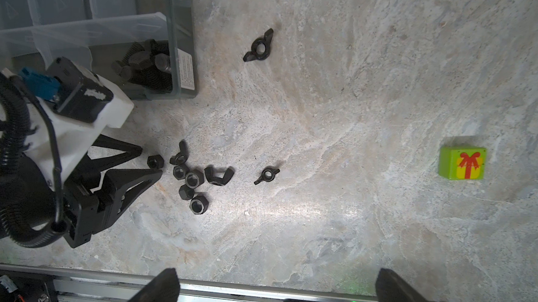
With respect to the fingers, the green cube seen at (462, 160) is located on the right.
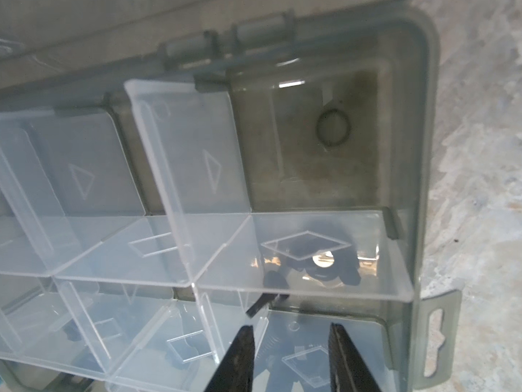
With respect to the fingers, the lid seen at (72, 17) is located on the left.
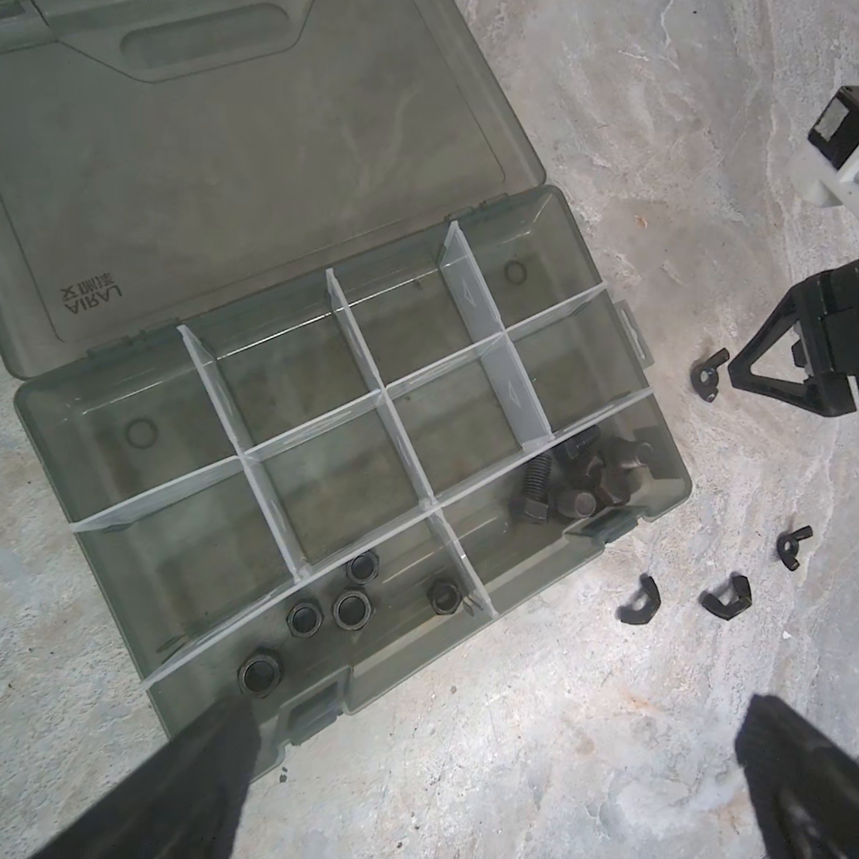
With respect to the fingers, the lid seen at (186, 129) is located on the left.
